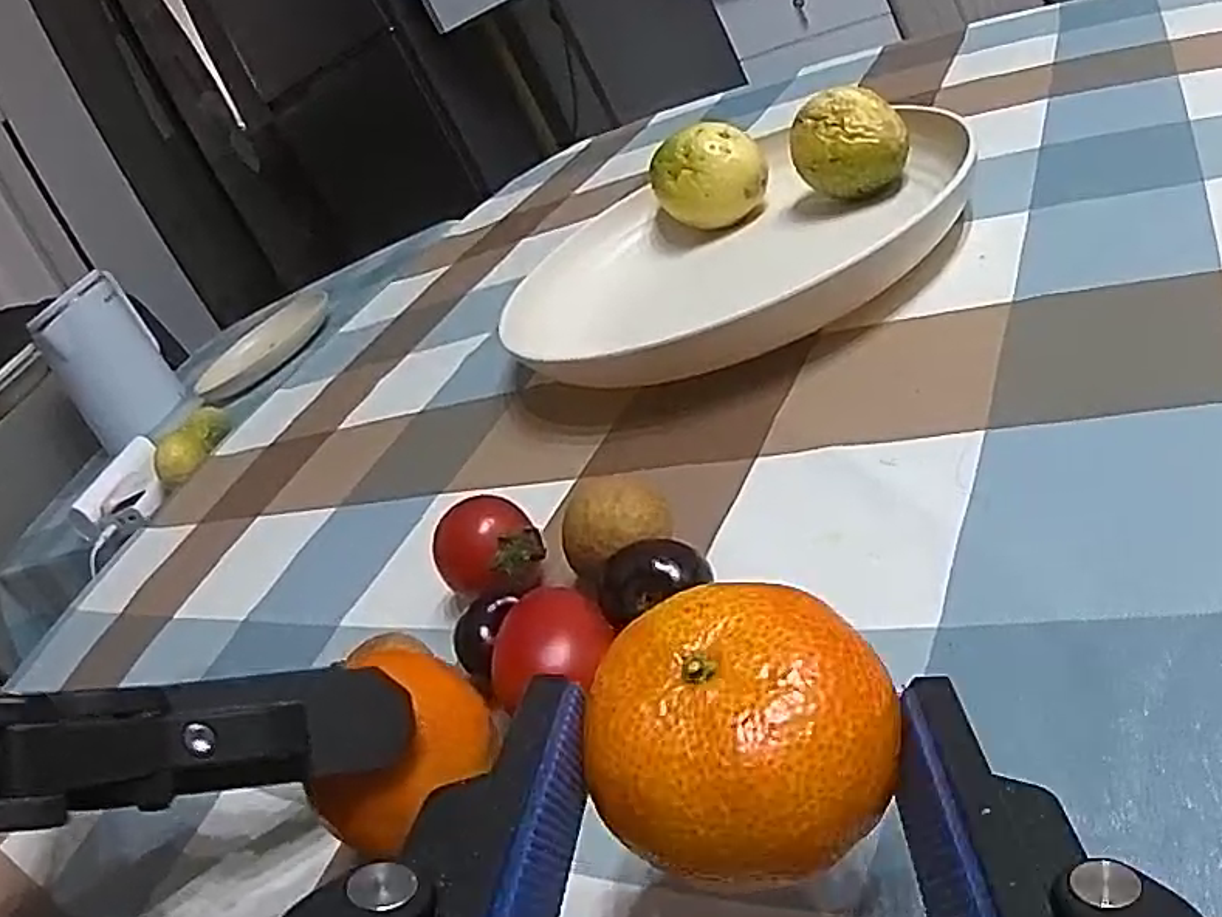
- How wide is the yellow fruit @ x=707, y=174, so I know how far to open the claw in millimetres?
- About 50 millimeters
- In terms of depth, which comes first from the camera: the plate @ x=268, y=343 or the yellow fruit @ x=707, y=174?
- The yellow fruit
